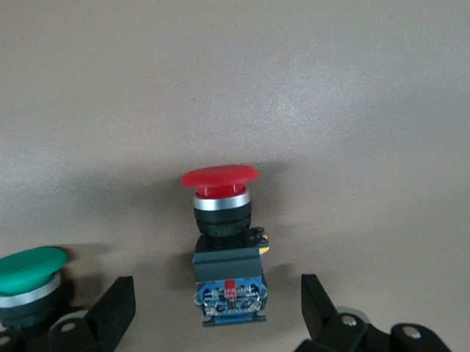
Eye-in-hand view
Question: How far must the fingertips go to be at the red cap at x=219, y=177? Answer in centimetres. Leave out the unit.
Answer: 6.2

